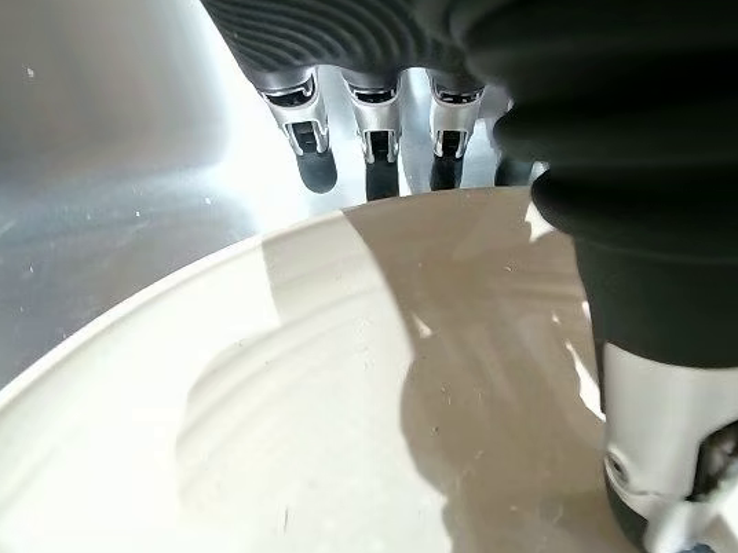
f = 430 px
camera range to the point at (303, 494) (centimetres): 11
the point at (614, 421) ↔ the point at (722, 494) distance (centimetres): 2
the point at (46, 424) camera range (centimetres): 11
